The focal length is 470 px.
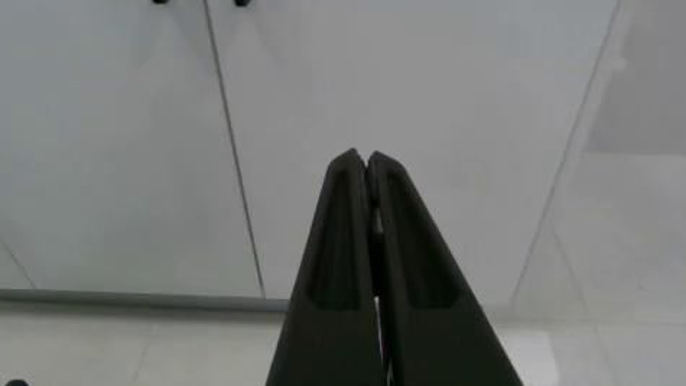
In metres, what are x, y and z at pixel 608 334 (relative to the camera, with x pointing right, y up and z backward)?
(0.442, -0.236, -0.797)

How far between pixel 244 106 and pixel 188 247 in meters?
0.268

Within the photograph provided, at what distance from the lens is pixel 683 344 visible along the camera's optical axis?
0.785 meters

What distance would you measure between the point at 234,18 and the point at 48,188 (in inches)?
14.52

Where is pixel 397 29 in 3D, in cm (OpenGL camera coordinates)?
(5.3, 15.5, -44.9)

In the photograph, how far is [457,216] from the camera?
0.600m

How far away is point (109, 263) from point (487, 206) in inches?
21.69

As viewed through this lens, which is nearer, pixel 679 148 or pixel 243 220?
pixel 243 220

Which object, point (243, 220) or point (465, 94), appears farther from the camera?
point (243, 220)

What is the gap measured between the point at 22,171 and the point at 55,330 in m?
0.357

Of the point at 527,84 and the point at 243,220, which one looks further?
the point at 243,220

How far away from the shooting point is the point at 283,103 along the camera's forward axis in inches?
19.78

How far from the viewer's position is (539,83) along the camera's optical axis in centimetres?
48.4

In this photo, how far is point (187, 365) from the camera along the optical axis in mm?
766

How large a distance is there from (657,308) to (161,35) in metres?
0.892

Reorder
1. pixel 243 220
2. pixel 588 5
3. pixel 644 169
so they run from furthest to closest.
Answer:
pixel 644 169 > pixel 243 220 > pixel 588 5

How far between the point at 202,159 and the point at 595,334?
0.690 m

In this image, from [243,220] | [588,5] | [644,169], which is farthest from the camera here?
[644,169]

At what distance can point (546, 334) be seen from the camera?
31.48 inches

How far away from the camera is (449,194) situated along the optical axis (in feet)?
1.895

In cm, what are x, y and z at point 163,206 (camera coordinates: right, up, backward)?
(-23.8, -1.8, -62.4)

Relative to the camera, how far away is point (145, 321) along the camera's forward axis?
2.703 feet

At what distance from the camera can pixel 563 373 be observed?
29.49 inches
